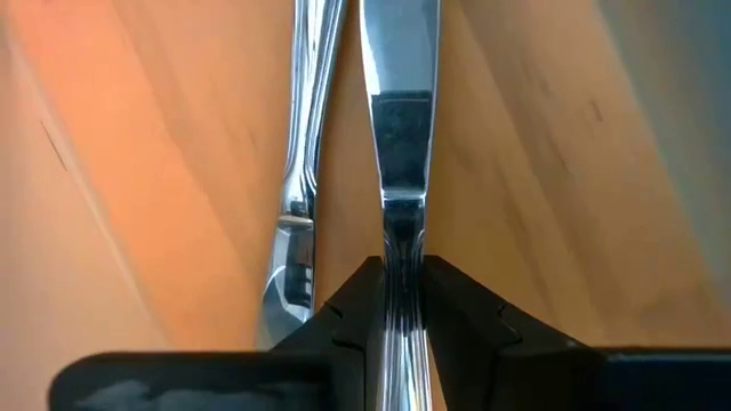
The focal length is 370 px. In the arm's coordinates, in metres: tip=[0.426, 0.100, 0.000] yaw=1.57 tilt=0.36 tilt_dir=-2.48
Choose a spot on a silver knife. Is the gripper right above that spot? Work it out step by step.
Silver knife: at (399, 247)
Going straight down, the gripper lands at: (407, 270)
Gap right in the image ≈ -0.002 m
Gap up in the image ≈ 0.008 m
Image right, in the arm's axes = (cos(yaw), sin(yaw)) = (cos(1.57), sin(1.57)) = (0.001, 1.000)
Image up, in the arm's axes = (-sin(yaw), cos(yaw)) = (-1.000, 0.001)
Move = gap right · image right + gap up · image up = -0.002 · (0.001, 1.000) + 0.008 · (-1.000, 0.001) = (-0.008, -0.002) m
Target = tip + move = (0.426, 0.100) + (-0.008, -0.002) = (0.418, 0.098) m
Length of the move = √((-0.008)² + (-0.002)²) = 0.008 m
Lined up (within 0.02 m)? 0.008 < 0.02, so yes
